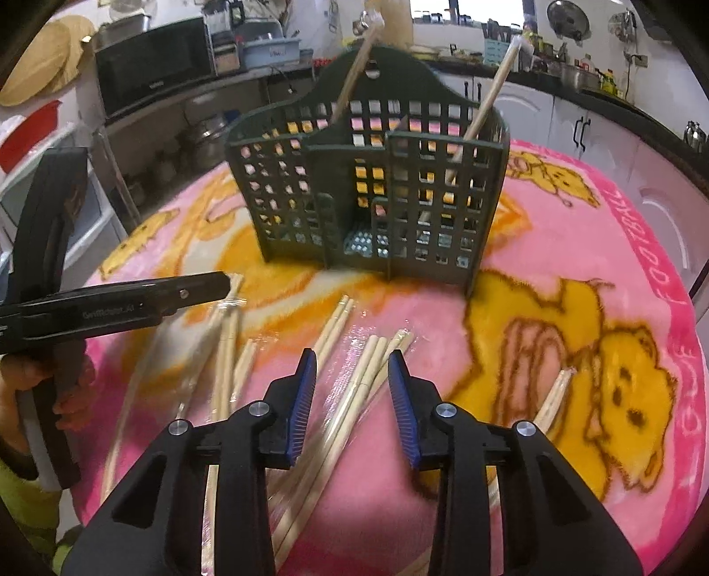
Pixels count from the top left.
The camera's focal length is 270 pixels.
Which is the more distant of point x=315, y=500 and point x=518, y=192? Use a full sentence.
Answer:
Checking point x=315, y=500 against point x=518, y=192, the farther from the camera turns out to be point x=518, y=192.
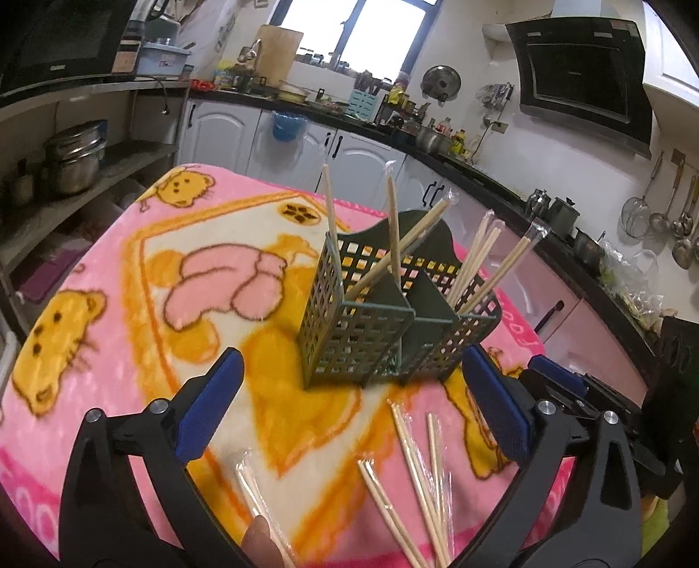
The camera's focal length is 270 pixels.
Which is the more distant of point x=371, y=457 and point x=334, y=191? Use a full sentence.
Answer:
Checking point x=371, y=457 against point x=334, y=191, the farther from the camera turns out to be point x=334, y=191.
